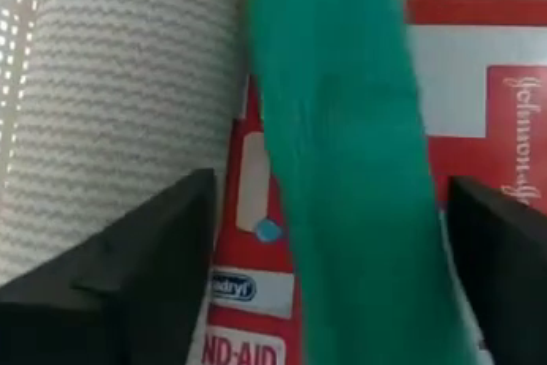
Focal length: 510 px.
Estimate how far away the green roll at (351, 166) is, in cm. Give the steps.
Actual span ≈ 2.9 cm
Endpoints: (279, 179), (425, 154)
Apparent span = √((425 - 279)² + (179 - 154)²) = 148 px
Depth = focal length × actual span / apparent span = 510 × 2.9 / 148 = 10.0 cm
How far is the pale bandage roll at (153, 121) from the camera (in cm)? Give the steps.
Actual span ≈ 5.1 cm
Endpoints: (18, 99), (227, 134)
Apparent span = √((227 - 18)² + (134 - 99)²) = 212 px
Depth = focal length × actual span / apparent span = 510 × 5.1 / 212 = 12.3 cm
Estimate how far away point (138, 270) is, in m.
0.064
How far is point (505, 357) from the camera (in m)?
0.082
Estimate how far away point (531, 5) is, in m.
0.127
